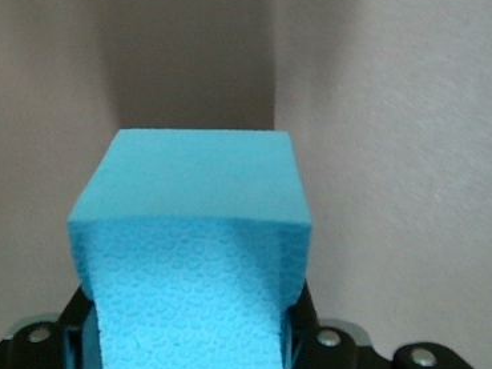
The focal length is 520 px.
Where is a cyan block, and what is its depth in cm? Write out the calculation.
Location: (192, 224)
Edge pixels: (81, 278), (303, 278)
Size in the image = 303 - 81 = 222 px
Actual size: about 5.6 cm
Distance = focal length * actual size / size in the image = 520 * 5.6 / 222 = 13.1 cm
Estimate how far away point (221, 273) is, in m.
0.13
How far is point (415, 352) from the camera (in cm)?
10.9
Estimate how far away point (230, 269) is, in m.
0.13
